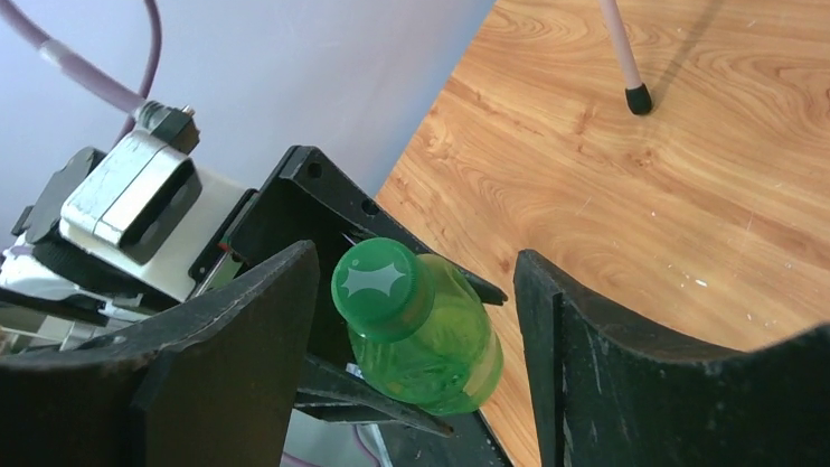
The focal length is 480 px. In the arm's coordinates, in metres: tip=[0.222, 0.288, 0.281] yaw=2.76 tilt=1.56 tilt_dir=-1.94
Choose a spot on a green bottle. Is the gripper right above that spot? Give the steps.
Green bottle: pixel (426, 348)
Spot straight below the gripper: (414, 253)
Offset right in the picture ≈ -0.024 m (as if seen from straight overhead; perspective puts the point's pixel right of the landing spot)
Offset up in the picture ≈ -0.017 m
Picture right, in the arm's axes = (cos(yaw), sin(yaw)) = (cos(2.76), sin(2.76)) = (-0.928, 0.372)
Picture up, in the arm's axes = (-sin(yaw), cos(yaw)) = (-0.372, -0.928)
Move = offset right * picture right + offset up * picture up = -0.024 * (-0.928, 0.372) + (-0.017) * (-0.372, -0.928) = (0.029, 0.007) m
New position = tip + move = (0.222, 0.288) + (0.029, 0.007) = (0.251, 0.295) m
Length of the move = sqrt(0.029^2 + 0.007^2) = 0.030 m
Lined up (within 0.02 m)? 0.030 >= 0.02, so no
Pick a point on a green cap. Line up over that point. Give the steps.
Green cap: pixel (384, 293)
Spot straight below the gripper: (414, 253)
Offset right in the picture ≈ -0.011 m
Offset up in the picture ≈ -0.011 m
Picture right, in the arm's axes = (cos(yaw), sin(yaw)) = (cos(2.76), sin(2.76)) = (-0.928, 0.372)
Picture up, in the arm's axes = (-sin(yaw), cos(yaw)) = (-0.372, -0.928)
Move = offset right * picture right + offset up * picture up = -0.011 * (-0.928, 0.372) + (-0.011) * (-0.372, -0.928) = (0.014, 0.006) m
New position = tip + move = (0.222, 0.288) + (0.014, 0.006) = (0.236, 0.294) m
Length of the move = sqrt(0.014^2 + 0.006^2) = 0.015 m
Lined up to begin with (within 0.02 m)? 0.015 < 0.02, so yes
